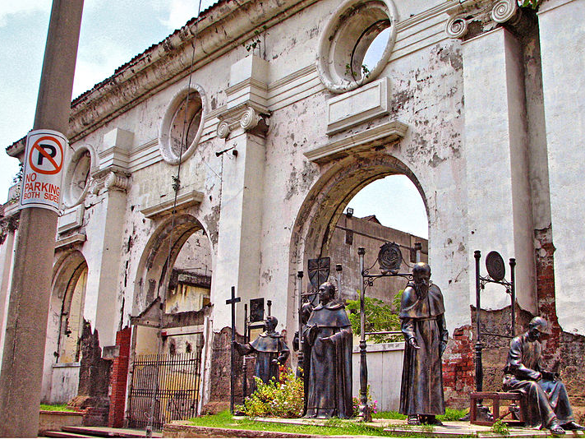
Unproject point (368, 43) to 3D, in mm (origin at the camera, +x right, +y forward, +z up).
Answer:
(1406, 12263, 3247)

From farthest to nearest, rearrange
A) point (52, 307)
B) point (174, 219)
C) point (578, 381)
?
point (52, 307)
point (174, 219)
point (578, 381)

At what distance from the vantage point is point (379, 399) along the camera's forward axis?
32.5ft

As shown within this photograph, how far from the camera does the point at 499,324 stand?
26.6ft

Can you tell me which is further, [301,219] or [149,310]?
[149,310]

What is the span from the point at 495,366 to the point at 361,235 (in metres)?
11.9

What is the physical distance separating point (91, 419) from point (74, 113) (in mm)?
8569

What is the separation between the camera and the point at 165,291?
50.2 feet

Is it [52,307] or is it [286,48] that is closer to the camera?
[286,48]

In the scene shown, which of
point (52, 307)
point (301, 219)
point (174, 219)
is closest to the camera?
point (301, 219)

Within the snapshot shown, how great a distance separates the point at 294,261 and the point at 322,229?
0.78 metres

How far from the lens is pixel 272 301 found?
11840 millimetres

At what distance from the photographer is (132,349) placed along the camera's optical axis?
1455 centimetres

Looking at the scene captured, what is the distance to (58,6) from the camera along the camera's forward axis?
4094mm

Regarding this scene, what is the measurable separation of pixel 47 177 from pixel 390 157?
292 inches

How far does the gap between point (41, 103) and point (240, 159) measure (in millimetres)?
8711

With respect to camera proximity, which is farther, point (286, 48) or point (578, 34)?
point (286, 48)

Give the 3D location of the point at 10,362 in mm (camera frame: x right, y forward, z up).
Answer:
(-1538, 3583, -777)

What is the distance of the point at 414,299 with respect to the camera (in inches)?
284

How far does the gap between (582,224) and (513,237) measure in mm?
840

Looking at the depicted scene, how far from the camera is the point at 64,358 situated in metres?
18.5

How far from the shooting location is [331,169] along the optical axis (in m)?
11.5

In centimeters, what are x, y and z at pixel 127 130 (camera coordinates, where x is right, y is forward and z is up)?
(-421, 1685, 228)
